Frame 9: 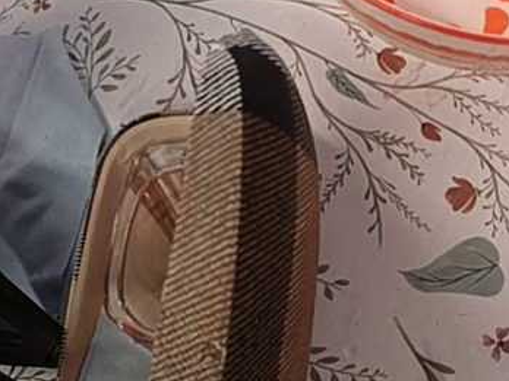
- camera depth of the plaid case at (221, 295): 7.6 cm
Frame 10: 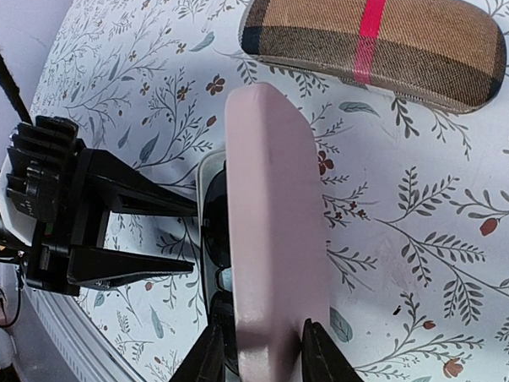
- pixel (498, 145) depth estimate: 11.2 cm
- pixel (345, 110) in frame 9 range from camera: 17.4 cm
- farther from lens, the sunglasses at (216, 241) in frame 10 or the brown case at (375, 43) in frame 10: the sunglasses
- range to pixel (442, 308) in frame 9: 14.8 cm
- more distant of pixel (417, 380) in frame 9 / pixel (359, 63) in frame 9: pixel (359, 63) in frame 9
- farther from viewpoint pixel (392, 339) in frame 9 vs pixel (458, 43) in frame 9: pixel (392, 339) in frame 9
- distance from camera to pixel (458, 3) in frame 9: 16.5 cm
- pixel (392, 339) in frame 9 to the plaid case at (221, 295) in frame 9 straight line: 9.1 cm
